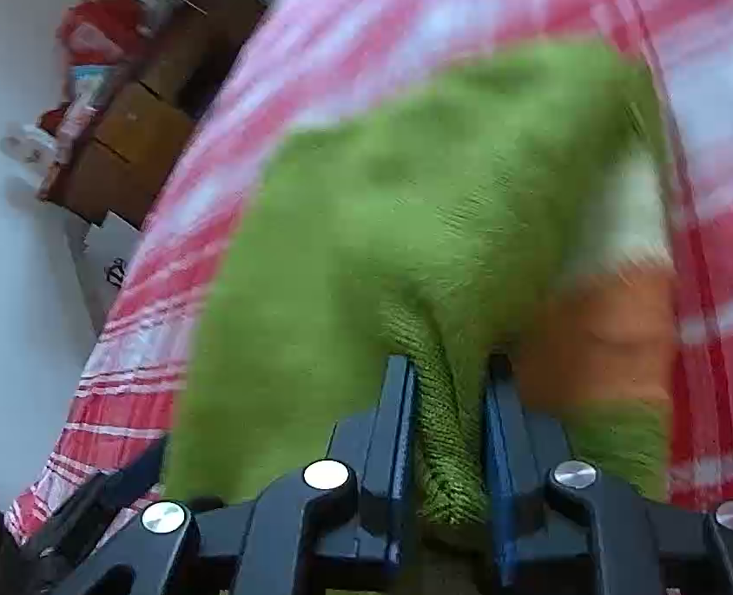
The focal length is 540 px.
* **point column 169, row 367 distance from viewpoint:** 395 millimetres
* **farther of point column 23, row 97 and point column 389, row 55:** point column 23, row 97
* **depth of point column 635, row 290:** 121 millimetres
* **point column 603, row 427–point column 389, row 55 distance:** 336 millimetres
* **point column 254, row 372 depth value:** 209 millimetres
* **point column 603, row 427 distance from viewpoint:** 112 millimetres
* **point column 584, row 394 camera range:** 118 millimetres
